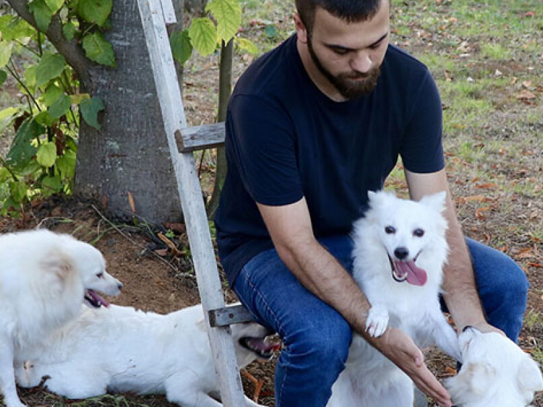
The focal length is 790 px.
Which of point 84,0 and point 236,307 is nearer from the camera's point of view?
point 236,307

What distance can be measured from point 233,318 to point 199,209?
42 centimetres

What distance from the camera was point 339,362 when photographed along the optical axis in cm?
258

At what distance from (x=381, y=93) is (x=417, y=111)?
160 mm

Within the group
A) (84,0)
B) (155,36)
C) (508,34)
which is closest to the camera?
(155,36)

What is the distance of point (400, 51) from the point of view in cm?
301

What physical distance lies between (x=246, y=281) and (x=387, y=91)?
87cm

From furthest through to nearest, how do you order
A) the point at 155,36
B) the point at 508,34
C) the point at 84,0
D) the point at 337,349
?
1. the point at 508,34
2. the point at 84,0
3. the point at 155,36
4. the point at 337,349

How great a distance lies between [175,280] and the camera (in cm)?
410

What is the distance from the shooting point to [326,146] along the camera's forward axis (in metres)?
2.86

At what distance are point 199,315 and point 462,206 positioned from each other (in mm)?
2456

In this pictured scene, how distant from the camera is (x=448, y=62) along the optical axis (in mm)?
8377

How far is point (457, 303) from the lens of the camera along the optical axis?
2.87 meters

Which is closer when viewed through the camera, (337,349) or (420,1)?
(337,349)

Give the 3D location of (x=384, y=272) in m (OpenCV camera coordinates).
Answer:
(0.40, 0.24, 2.79)

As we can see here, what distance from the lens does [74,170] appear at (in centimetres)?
435

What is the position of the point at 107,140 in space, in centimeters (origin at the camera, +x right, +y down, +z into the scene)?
(-86, -33, 414)

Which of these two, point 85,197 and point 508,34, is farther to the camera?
point 508,34

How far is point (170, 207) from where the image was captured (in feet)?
14.1

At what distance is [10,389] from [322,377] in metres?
1.36

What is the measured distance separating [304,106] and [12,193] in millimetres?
2141

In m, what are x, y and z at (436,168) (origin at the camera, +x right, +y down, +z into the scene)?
(0.63, -0.13, 3.05)

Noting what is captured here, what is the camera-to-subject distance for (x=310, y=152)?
2833mm
